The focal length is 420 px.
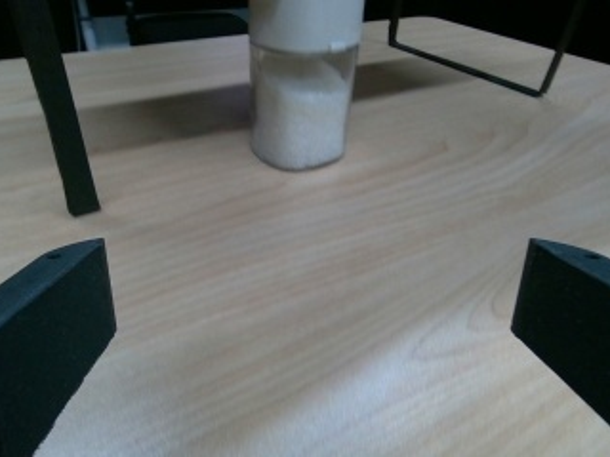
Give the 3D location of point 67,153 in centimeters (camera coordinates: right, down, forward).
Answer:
(-14.3, -4.5, 23.7)

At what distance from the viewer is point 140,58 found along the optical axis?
51.1 cm

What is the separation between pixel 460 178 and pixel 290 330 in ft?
0.667

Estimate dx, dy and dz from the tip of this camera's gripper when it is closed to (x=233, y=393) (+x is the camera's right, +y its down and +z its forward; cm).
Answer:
(-3.0, 6.2, 5.8)

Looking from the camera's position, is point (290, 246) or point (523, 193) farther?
point (523, 193)

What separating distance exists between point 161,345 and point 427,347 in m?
0.125

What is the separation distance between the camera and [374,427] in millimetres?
167

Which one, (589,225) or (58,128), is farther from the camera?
(589,225)

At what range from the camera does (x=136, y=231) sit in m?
0.247

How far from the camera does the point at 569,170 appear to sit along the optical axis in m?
0.356

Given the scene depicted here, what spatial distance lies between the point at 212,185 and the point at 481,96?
34.8 centimetres

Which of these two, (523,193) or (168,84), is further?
(168,84)

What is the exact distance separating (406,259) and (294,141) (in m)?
0.124

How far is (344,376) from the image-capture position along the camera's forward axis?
0.605ft

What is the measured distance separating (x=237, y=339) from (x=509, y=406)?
121mm

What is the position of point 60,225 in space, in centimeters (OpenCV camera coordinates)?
(-15.3, -0.2, 24.5)

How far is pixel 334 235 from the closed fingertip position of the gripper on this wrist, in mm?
149

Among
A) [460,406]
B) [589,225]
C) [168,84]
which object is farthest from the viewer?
[168,84]

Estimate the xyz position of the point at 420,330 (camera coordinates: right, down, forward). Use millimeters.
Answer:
(56, 50, 209)

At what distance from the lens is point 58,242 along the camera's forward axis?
23.3cm

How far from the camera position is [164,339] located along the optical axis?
189mm

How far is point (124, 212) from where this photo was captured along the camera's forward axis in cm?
26.1

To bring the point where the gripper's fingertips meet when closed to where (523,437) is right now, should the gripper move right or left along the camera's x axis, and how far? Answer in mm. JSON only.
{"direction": "right", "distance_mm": 87}

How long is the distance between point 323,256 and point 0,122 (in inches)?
12.46

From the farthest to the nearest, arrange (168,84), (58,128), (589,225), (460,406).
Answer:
(168,84), (589,225), (58,128), (460,406)

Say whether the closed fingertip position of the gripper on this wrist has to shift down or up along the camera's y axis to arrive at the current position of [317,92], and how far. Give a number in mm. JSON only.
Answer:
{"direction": "up", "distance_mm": 105}

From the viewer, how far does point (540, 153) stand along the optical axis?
378 millimetres
